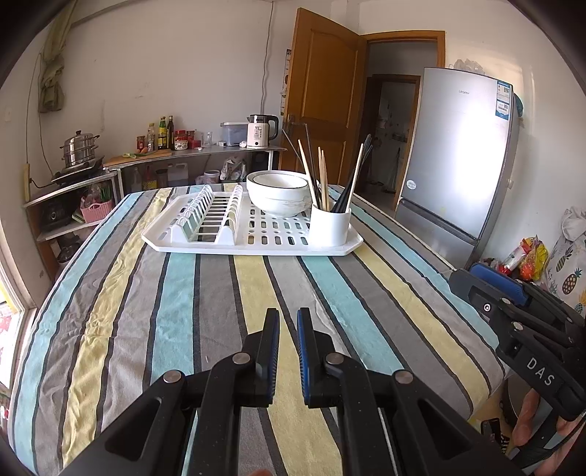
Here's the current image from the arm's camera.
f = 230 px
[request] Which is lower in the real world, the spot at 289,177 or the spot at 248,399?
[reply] spot at 289,177
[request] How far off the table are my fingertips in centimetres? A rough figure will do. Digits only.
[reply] 9
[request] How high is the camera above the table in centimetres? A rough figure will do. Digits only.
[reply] 19
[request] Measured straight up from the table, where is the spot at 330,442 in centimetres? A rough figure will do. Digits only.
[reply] 0
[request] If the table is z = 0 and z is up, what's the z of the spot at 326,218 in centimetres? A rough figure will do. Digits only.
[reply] 6
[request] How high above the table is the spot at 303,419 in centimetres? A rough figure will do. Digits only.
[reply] 0
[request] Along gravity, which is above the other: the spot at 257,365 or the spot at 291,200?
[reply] spot at 257,365
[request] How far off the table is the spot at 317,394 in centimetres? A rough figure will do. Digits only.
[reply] 12
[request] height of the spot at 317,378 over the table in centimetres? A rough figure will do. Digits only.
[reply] 12
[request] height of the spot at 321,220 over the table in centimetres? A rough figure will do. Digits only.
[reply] 5
